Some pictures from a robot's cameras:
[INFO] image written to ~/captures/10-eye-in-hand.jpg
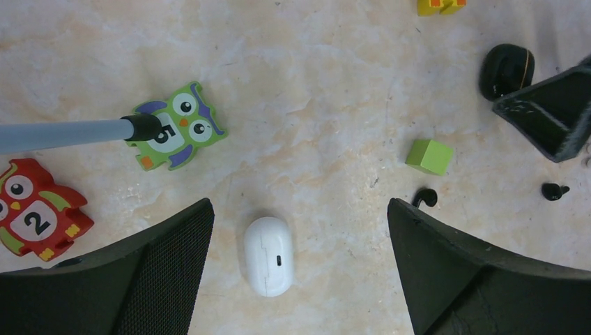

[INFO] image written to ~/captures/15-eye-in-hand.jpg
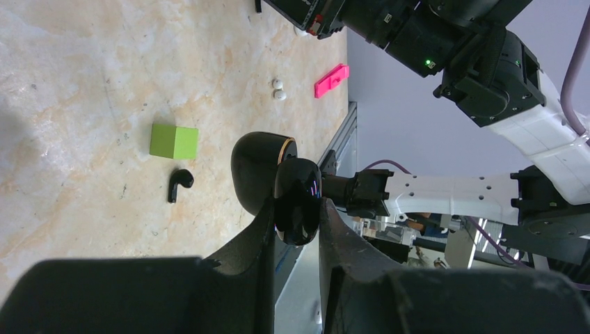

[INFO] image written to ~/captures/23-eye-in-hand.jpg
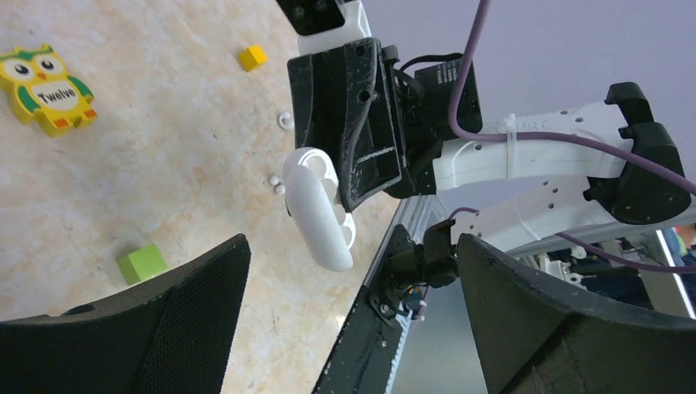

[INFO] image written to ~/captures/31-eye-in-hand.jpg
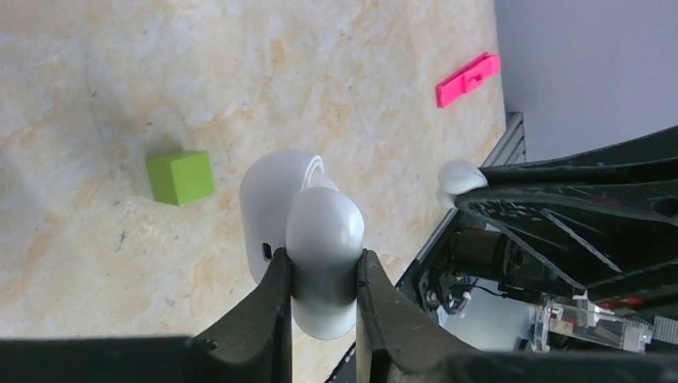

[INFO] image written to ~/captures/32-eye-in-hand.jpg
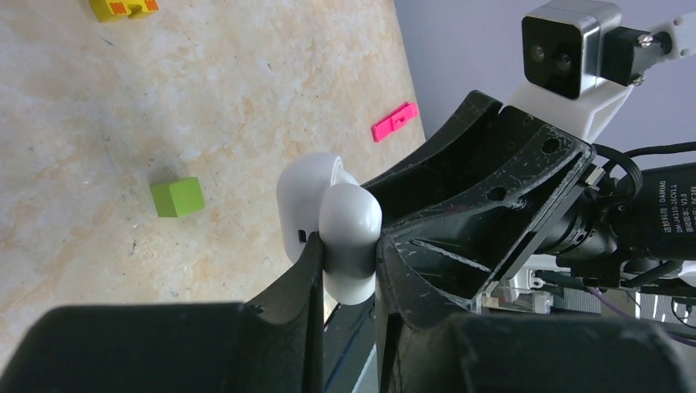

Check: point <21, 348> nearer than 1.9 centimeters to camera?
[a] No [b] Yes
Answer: a
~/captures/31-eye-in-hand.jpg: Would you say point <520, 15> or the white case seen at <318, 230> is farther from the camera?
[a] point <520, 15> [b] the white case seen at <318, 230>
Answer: a
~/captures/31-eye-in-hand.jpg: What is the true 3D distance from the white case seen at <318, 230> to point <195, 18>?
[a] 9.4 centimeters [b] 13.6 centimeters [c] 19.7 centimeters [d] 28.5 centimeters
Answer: c
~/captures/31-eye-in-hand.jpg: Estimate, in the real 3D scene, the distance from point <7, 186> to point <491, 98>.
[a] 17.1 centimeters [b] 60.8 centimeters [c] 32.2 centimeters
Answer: b
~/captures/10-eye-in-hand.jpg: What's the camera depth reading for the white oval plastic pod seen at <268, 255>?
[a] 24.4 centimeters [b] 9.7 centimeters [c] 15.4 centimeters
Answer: a
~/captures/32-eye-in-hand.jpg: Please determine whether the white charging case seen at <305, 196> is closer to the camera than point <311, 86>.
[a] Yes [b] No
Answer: a
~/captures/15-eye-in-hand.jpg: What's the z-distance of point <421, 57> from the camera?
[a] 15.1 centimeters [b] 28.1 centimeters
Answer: b
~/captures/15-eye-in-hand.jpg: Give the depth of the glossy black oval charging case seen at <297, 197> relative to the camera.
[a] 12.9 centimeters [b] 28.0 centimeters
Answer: a
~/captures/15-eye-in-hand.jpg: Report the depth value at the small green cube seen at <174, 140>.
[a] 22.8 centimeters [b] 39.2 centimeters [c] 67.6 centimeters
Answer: a
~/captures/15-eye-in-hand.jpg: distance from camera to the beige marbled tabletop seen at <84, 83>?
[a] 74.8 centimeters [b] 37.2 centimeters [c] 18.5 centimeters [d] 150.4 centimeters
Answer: c
